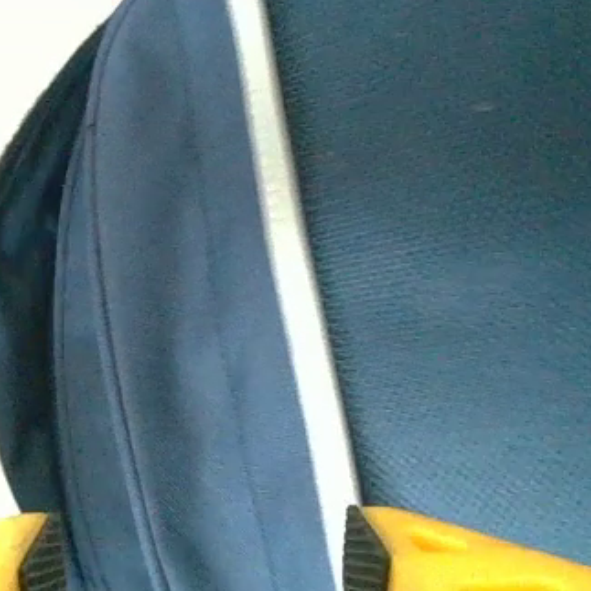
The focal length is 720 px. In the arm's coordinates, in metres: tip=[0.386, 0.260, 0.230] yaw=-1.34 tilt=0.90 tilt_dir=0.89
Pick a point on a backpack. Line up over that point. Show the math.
Backpack: at (385, 213)
Where the gripper would land: (455, 490)
Offset right in the picture ≈ -0.012 m
Offset up in the picture ≈ 0.073 m
Picture right, in the arm's axes = (cos(yaw), sin(yaw)) = (cos(-1.34), sin(-1.34)) = (0.229, -0.973)
Picture up, in the arm's axes = (-sin(yaw), cos(yaw)) = (0.973, 0.229)
Move = offset right * picture right + offset up * picture up = -0.012 * (0.229, -0.973) + 0.073 * (0.973, 0.229) = (0.068, 0.028) m
New position = tip + move = (0.386, 0.260) + (0.068, 0.028) = (0.454, 0.288) m
Distance to move = sqrt(0.068^2 + 0.028^2) = 0.074 m
Lined up before moving (within 0.02 m)? 0.074 >= 0.02, so no
